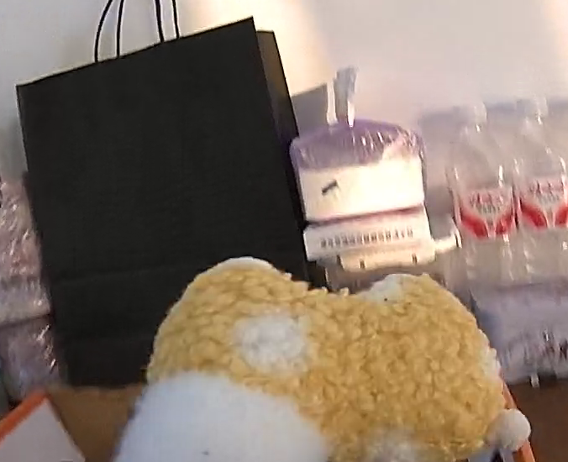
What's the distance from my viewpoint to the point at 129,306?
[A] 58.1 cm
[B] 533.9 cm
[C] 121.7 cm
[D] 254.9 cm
[A]
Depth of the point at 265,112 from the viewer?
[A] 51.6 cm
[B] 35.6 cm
[A]
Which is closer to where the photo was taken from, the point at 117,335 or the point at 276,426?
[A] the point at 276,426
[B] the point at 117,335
[A]
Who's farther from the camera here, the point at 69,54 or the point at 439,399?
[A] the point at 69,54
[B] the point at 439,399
[A]
